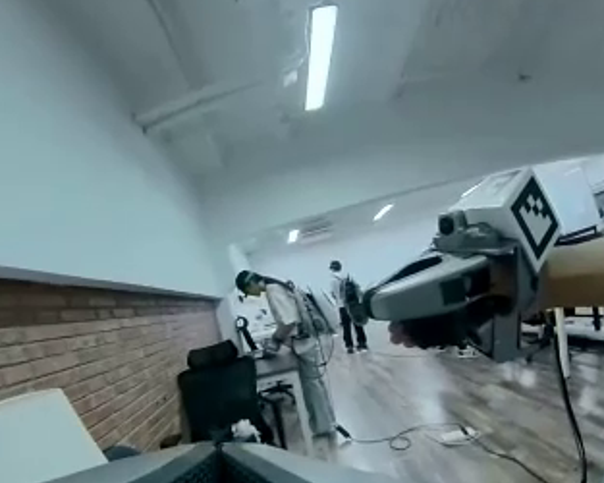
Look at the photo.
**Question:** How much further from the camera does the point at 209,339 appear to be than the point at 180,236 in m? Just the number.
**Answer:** 0.36

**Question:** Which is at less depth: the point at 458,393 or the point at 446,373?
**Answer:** point at 458,393

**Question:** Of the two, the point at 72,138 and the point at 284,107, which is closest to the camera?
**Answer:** point at 72,138

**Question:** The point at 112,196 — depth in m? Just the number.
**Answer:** 1.26

